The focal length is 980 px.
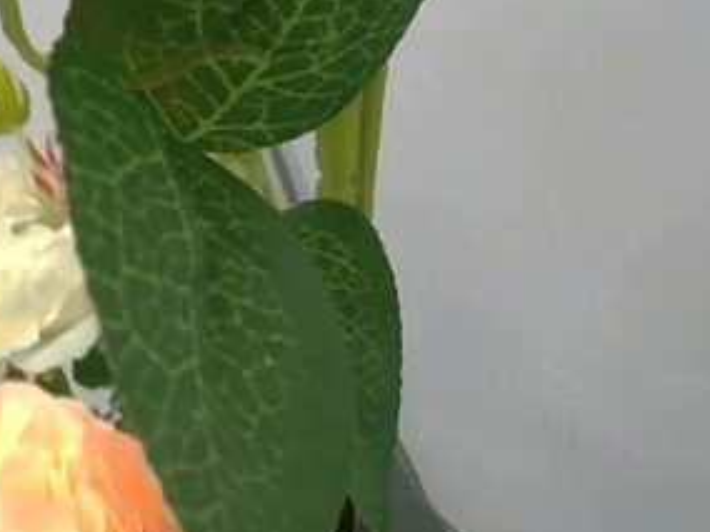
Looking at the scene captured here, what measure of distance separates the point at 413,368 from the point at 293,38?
0.578m

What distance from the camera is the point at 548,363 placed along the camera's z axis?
53.9 cm

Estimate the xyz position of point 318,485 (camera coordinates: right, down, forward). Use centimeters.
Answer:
(-0.3, 1.9, 8.4)

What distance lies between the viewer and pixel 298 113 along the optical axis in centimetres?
10.0

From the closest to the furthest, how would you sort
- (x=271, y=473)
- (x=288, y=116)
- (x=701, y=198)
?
(x=271, y=473) → (x=288, y=116) → (x=701, y=198)

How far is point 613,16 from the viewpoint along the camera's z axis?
402 millimetres

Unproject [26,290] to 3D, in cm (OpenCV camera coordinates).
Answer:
(-10.8, 0.8, 32.2)

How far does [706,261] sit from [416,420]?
32.0 cm

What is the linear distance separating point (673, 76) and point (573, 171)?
3.10 inches

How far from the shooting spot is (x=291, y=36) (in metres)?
0.095

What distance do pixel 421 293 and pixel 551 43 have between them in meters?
0.217

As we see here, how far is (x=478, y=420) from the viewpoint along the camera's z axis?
0.628 metres

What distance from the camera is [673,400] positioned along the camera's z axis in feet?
1.541

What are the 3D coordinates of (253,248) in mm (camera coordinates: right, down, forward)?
(-9, -2, 89)

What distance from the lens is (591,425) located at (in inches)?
20.95

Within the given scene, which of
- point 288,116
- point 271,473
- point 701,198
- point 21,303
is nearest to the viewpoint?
point 271,473

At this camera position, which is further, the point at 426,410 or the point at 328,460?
the point at 426,410

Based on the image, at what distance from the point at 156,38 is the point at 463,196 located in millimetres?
453

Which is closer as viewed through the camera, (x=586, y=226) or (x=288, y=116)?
(x=288, y=116)

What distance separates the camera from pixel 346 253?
0.366ft

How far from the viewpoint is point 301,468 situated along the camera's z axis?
0.272 feet

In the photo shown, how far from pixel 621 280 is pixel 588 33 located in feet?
0.389

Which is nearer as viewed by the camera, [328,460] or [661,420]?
[328,460]
